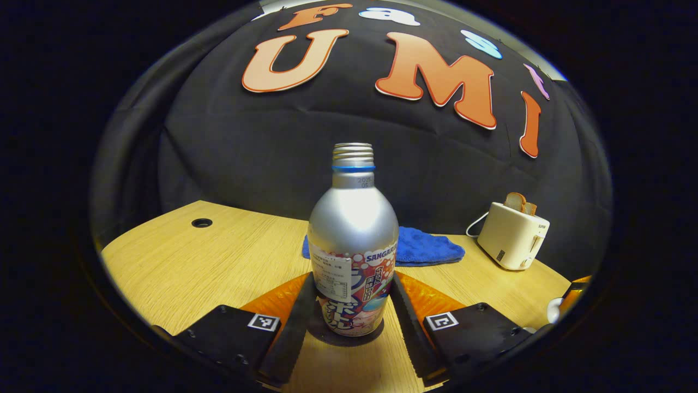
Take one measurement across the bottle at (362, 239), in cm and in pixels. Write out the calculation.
True span ≈ 5.4 cm
Edges: (308, 239), (397, 239)
Span in the image = 397 - 308 = 89 px
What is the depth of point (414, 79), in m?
0.290
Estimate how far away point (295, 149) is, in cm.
34.4
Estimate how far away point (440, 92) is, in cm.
29.8
